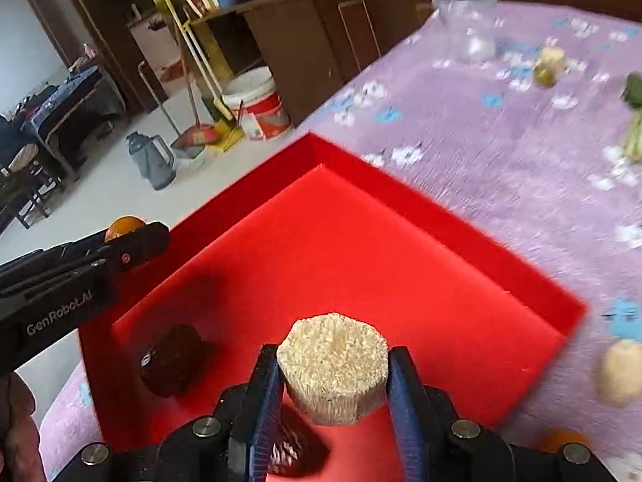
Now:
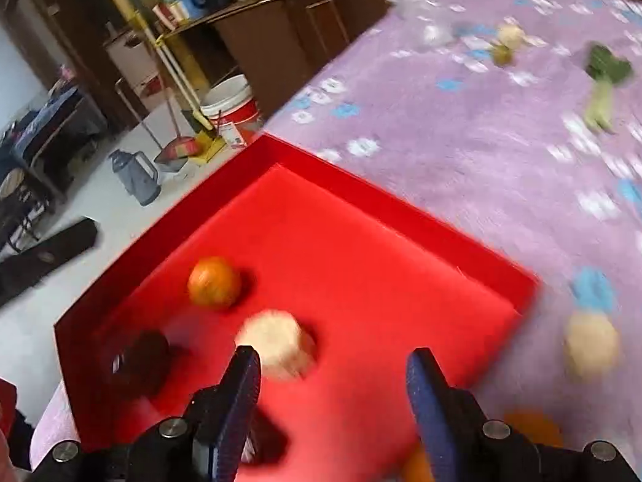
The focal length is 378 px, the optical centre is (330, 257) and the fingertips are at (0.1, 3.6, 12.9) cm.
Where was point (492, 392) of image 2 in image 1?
[532, 413]
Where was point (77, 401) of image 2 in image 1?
[100, 395]
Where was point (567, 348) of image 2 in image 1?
[602, 374]
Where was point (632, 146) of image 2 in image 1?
out of view
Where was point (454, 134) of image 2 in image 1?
[497, 151]
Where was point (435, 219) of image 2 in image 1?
[481, 234]
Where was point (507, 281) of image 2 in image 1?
[550, 304]
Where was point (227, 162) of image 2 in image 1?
[269, 157]
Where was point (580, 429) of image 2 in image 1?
[607, 450]
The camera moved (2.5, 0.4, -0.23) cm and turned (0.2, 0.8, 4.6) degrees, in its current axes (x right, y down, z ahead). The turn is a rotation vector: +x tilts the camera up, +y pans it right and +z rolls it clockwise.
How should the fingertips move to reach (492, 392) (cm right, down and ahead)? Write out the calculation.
In image 1: (532, 413)
Lens distortion: too large to triangulate
Depth by eye ≈ 15.7 cm
Right of the camera ≈ 7.6 cm
Down from the camera ≈ 6.3 cm
Offset = (right, down, depth) - fingertips = (7.6, 6.3, 15.7) - (0.1, 3.6, 12.9) = (7.5, 2.7, 2.8) cm
If I closed now, would that point be between the fingertips? no
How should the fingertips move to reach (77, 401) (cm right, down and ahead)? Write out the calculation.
In image 1: (100, 395)
Lens distortion: too large to triangulate
Depth by eye ≈ 19.2 cm
Right of the camera ≈ -16.5 cm
Down from the camera ≈ 9.3 cm
Offset = (right, down, depth) - fingertips = (-16.5, 9.3, 19.2) - (0.1, 3.6, 12.9) = (-16.6, 5.7, 6.3) cm
If I closed now, would that point be between the fingertips? no
